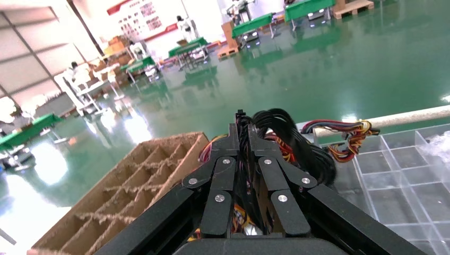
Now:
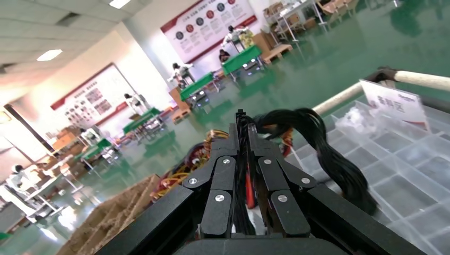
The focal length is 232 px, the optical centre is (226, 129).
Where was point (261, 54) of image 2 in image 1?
[333, 6]
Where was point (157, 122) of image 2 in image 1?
[202, 54]
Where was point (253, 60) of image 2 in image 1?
[322, 10]
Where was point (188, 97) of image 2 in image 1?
[239, 35]
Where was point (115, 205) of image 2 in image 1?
[158, 147]
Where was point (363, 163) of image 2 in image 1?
[435, 206]
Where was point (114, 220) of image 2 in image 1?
[157, 165]
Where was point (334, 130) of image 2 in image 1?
[410, 147]
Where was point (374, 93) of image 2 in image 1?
out of view
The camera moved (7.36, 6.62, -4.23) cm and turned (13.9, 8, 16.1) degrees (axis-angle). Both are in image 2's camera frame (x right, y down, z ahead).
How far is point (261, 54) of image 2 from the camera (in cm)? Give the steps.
Same point in image 1: (333, 6)
Lens distortion: small
With the camera's turn undone = (333, 6) rotated by (-13.9, -8, -16.1) degrees = (263, 57)
Shift in y = 57 - 54 = 3 px, too small to triangulate
Depth by eye ~ 743.3 cm
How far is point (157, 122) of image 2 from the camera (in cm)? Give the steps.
Same point in image 1: (202, 54)
Lens distortion: small
With the camera's turn undone = (202, 54) rotated by (-13.9, -8, -16.1) degrees = (159, 125)
Shift in y = 125 - 122 = 3 px, too small to triangulate
Depth by eye ~ 864.0 cm
